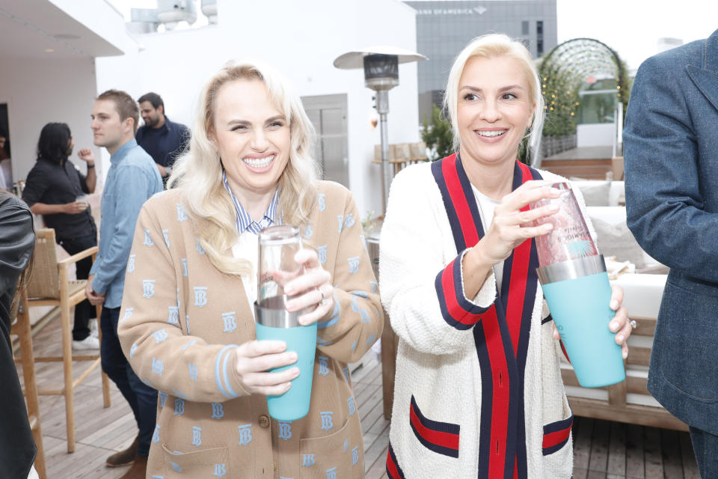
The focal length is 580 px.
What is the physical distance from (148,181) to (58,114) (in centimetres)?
704

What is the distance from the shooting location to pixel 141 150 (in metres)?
3.03

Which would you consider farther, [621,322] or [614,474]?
[614,474]

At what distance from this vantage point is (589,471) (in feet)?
8.72

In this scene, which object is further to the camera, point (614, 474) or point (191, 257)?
point (614, 474)

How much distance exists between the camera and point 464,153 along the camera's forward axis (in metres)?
1.22

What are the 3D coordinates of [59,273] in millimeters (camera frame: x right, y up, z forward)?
(-1563, -178, 3002)

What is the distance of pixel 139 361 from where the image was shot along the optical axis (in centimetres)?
103

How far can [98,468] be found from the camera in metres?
2.95

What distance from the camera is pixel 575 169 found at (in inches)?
551

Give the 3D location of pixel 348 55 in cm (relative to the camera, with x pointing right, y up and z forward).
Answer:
(-8, 149, 466)

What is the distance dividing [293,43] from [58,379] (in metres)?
9.82

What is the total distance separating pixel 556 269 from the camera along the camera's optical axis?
2.79ft

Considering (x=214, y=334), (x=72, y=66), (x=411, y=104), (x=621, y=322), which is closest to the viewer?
(x=621, y=322)

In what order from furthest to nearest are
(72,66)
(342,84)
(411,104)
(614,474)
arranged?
(411,104)
(342,84)
(72,66)
(614,474)

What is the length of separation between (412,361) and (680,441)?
2.41 metres

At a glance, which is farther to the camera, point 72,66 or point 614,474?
point 72,66

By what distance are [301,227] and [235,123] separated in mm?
250

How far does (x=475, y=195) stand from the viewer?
1.19 metres

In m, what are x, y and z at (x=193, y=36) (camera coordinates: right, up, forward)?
(-3.72, 4.56, 12.92)

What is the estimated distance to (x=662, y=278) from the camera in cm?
260

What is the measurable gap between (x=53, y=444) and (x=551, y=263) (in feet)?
10.9

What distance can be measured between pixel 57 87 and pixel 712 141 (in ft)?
31.0
